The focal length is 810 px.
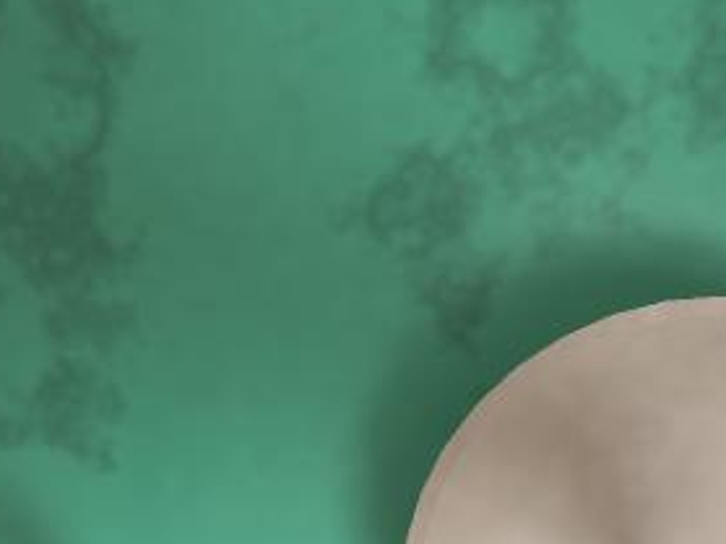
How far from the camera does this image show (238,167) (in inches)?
5.81

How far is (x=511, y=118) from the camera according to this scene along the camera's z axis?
14.6cm

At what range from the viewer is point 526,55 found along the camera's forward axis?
0.477 ft

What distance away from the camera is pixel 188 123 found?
14.7 cm

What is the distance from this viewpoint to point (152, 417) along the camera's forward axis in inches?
6.02

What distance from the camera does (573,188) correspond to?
0.148 m
